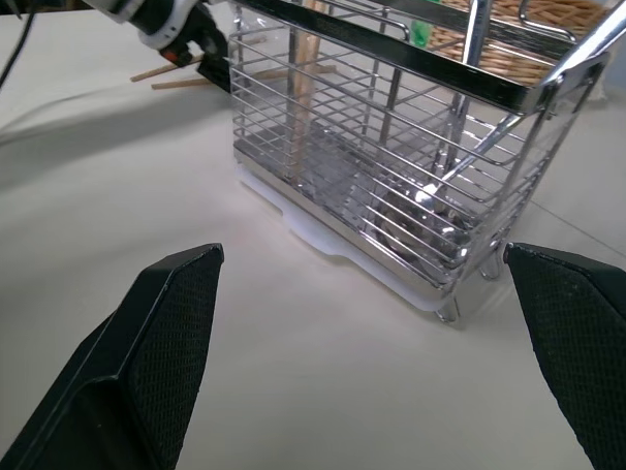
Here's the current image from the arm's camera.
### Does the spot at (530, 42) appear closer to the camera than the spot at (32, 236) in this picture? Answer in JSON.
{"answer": true}

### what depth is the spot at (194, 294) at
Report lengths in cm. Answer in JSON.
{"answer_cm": 8.2}

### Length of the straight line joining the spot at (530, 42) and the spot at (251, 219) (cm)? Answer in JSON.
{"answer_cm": 20.7}

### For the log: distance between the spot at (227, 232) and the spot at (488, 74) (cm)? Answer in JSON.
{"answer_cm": 20.4}

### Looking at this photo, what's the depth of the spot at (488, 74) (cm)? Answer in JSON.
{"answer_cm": 14.7}

